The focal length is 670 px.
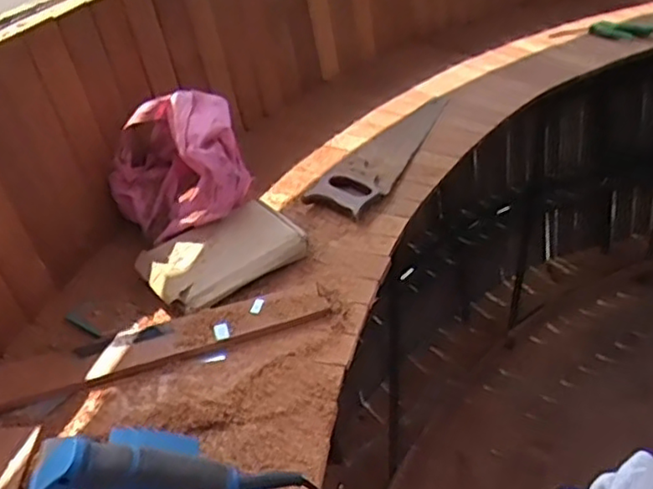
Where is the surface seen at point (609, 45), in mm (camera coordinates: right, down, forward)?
(741, -521, 1756)

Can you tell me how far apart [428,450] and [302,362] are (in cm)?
95.8

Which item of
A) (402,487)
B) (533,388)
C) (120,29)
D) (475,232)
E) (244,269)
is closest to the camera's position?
(244,269)

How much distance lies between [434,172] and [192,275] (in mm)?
483

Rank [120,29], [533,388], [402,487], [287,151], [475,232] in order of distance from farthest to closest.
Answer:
1. [475,232]
2. [533,388]
3. [402,487]
4. [287,151]
5. [120,29]

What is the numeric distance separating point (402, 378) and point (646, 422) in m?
0.650

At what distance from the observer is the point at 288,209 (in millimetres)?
1066

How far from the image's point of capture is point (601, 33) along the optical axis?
1.840 m

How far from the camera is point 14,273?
0.859 metres

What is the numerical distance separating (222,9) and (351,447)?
3.526 ft

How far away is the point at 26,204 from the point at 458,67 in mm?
1037

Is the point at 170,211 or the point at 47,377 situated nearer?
the point at 47,377

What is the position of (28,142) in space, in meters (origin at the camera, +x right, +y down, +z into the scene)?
(-0.395, -0.135, 0.888)

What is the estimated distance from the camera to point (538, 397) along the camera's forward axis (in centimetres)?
184.6

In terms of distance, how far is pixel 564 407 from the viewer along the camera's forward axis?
182.4 cm

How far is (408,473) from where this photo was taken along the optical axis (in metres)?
1.557

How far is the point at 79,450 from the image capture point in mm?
505

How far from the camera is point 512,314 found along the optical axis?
6.758ft

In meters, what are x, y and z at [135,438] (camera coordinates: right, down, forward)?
(-0.172, 0.174, 0.603)

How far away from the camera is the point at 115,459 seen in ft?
1.681

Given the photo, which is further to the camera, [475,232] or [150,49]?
[475,232]

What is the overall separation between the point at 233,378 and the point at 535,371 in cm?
136.9
